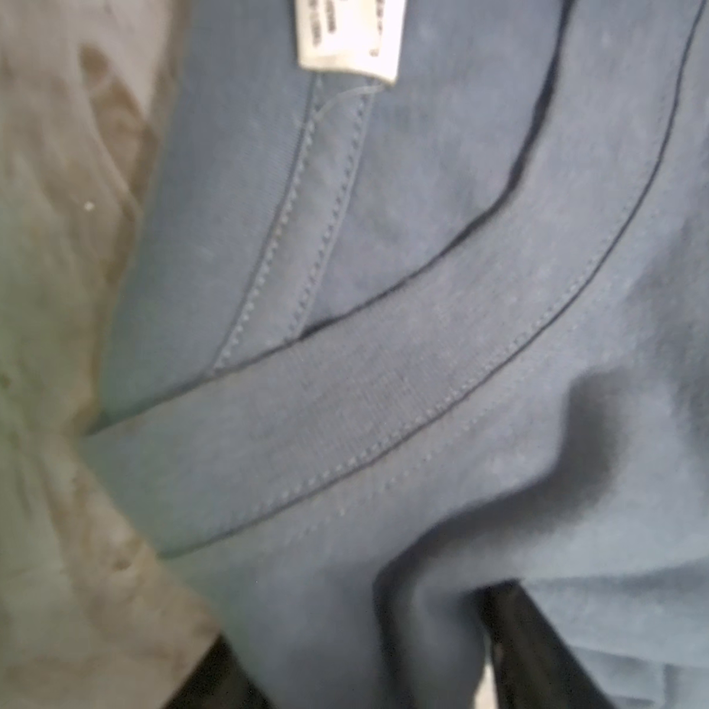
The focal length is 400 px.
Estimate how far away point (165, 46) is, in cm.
7.4
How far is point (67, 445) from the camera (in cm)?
8.1
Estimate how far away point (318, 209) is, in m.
0.071
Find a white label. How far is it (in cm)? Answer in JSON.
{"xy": [350, 33], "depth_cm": 6.8}
